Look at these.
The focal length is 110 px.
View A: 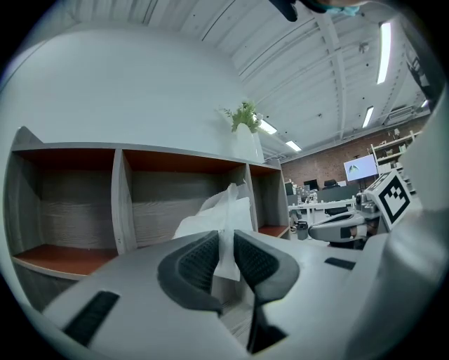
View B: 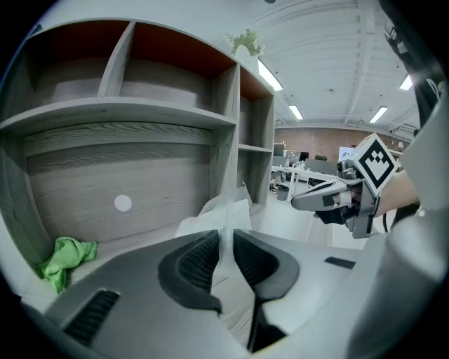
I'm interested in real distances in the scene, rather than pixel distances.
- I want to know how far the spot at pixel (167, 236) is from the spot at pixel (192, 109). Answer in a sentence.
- distance from the spot at pixel (167, 236) to the spot at pixel (192, 109) is roughly 13.5 in
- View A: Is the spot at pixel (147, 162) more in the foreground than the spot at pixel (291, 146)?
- Yep
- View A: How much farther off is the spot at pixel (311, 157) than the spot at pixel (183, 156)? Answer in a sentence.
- The additional distance from the camera to the spot at pixel (311, 157), beyond the spot at pixel (183, 156), is 142.8 in.
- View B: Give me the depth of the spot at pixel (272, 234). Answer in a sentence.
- In camera coordinates, the spot at pixel (272, 234) has a depth of 12.0 in.
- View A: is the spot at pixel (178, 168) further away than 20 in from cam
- Nope
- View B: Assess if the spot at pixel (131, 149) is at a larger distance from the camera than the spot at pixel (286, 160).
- Nope
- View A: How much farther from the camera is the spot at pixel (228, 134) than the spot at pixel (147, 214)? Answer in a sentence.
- The depth of the spot at pixel (228, 134) minus the depth of the spot at pixel (147, 214) comes out to 9.9 in.
